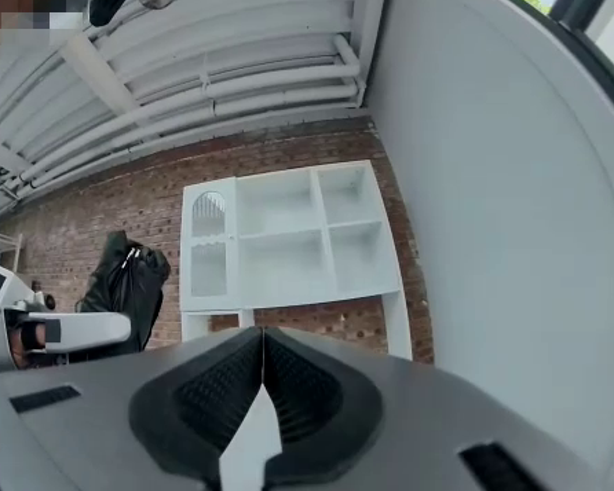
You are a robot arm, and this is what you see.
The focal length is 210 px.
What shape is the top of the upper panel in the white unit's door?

The top of the upper panel is a rounded arch.

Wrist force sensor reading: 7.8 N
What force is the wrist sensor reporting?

7.8 N

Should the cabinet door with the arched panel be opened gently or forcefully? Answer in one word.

Gently

Which has more distance from the camera: the point seen at (131, 273) or point (310, 62)? Use a full sentence.

Between point (310, 62) and the point seen at (131, 273), the object deeper in the scene is point (310, 62).

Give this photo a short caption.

White shelving unit against a brick wall

